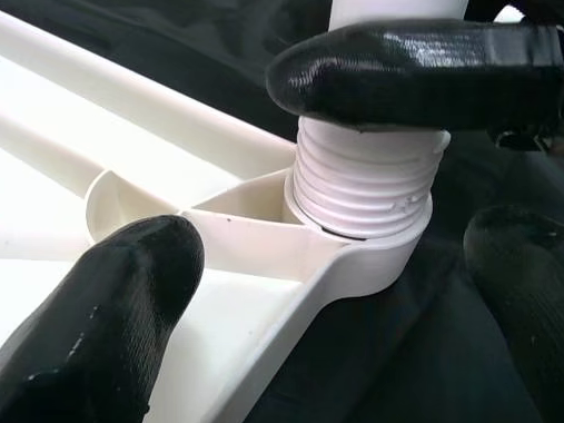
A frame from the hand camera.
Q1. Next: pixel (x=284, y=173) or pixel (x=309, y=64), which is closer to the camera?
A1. Pixel (x=309, y=64)

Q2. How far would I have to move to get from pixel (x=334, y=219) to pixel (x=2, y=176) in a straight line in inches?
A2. 5.5 inches

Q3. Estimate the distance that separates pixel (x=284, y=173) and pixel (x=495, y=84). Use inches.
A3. 2.9 inches

